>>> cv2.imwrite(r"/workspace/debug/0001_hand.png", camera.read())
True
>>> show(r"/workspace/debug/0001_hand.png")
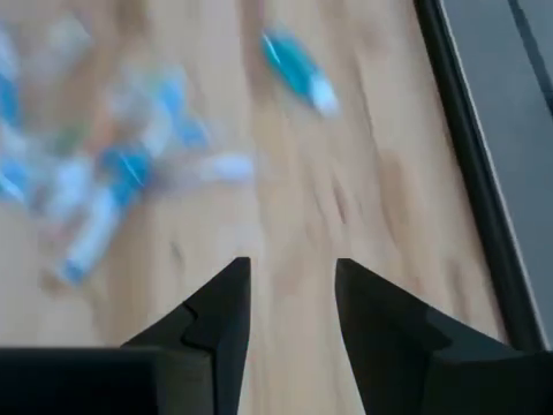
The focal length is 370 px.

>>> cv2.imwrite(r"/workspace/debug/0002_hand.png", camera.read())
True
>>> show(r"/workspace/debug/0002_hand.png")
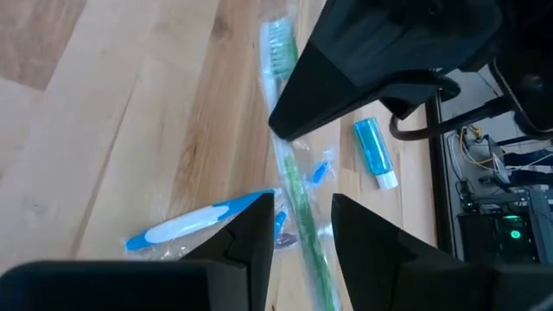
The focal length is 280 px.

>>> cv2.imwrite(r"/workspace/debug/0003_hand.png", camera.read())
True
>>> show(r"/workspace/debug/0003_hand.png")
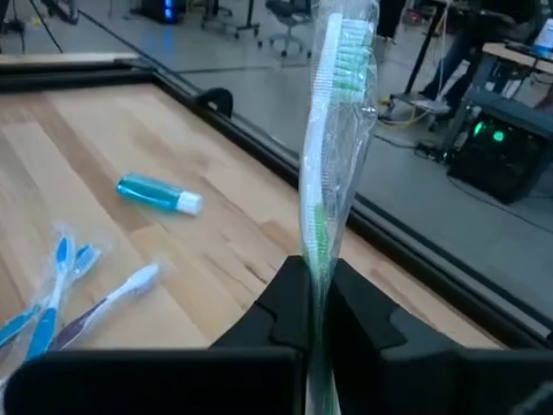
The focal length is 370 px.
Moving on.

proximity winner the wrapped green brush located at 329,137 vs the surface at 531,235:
The wrapped green brush located at 329,137
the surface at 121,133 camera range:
54 cm
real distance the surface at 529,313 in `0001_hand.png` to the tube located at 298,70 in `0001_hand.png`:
32 cm
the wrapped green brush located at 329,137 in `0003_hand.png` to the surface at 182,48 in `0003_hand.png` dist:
448 cm
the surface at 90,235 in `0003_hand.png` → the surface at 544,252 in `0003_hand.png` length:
252 cm
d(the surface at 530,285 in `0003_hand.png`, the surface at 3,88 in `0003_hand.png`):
222 cm
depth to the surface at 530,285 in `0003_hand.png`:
187 cm
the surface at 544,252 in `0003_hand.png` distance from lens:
216 cm
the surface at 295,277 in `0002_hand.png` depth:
25 cm
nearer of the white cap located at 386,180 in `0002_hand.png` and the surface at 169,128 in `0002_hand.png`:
The surface at 169,128 in `0002_hand.png`
